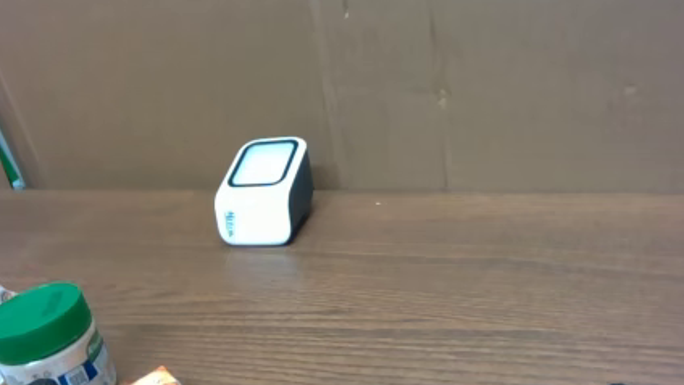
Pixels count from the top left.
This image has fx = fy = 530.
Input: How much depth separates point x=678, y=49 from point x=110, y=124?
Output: 0.365 m
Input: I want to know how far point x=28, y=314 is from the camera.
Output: 0.354 m
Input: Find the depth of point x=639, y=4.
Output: 0.489 m
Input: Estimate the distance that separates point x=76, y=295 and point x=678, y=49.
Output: 0.558 m
